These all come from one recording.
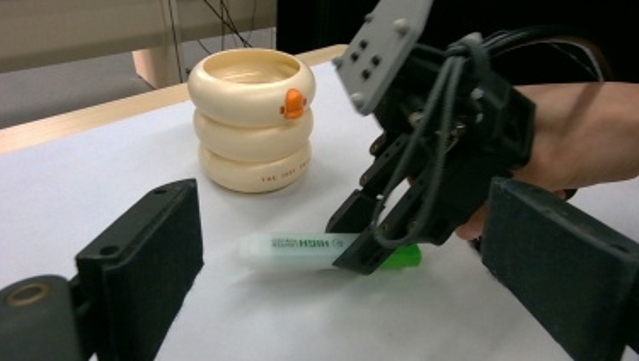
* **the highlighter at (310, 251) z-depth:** 23.6 centimetres
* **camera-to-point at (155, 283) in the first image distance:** 7.4 centimetres
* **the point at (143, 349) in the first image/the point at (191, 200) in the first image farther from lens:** The point at (191, 200) in the first image
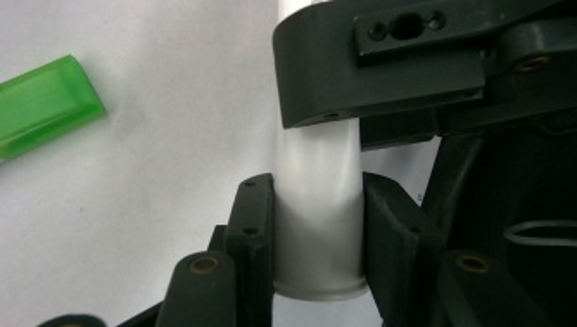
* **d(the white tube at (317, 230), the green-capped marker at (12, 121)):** 11.8 centimetres
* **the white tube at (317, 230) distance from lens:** 7.9 centimetres
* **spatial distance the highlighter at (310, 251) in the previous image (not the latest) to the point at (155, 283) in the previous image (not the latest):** 16.6 centimetres
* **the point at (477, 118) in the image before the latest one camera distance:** 17.0 centimetres
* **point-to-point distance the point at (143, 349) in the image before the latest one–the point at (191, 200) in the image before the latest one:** 3.4 centimetres
